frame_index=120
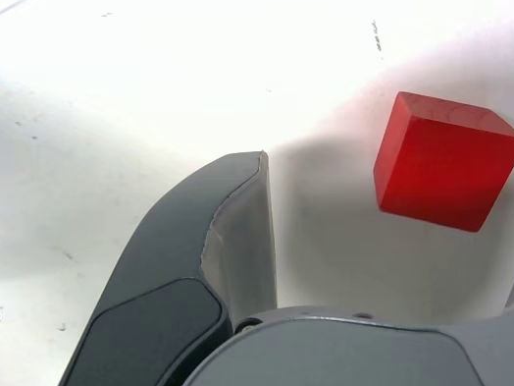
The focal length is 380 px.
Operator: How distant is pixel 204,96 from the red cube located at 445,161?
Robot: 11.2 cm
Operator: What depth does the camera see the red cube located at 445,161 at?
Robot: 13.8 cm
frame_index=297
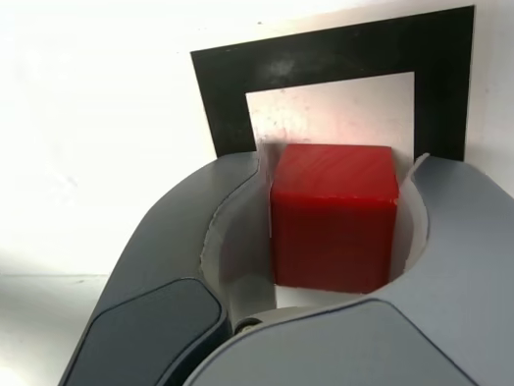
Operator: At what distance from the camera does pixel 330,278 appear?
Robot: 13.1 cm
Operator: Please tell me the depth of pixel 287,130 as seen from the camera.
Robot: 15.2 cm
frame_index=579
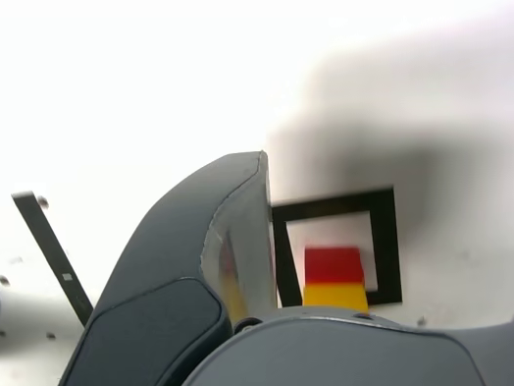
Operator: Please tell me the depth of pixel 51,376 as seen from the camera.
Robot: 39.6 cm
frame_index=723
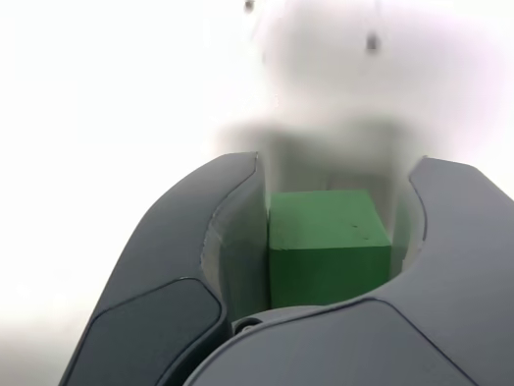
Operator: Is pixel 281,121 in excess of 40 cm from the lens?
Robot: no
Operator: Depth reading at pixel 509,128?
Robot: 18.3 cm
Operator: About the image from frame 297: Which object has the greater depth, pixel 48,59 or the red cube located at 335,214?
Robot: pixel 48,59
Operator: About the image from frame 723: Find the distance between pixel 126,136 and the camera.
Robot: 19.4 cm
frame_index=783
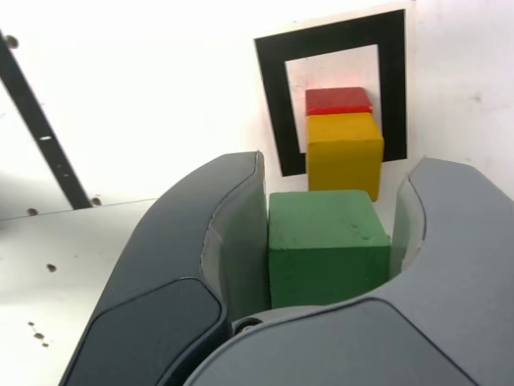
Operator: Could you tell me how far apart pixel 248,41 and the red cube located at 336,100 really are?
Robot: 7.1 cm
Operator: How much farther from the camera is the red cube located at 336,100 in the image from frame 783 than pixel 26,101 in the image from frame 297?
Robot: 7.6 cm
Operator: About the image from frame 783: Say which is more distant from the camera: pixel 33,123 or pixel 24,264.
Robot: pixel 24,264
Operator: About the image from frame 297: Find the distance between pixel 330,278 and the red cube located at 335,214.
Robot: 2.5 cm
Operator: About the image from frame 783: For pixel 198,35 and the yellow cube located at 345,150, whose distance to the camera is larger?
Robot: pixel 198,35
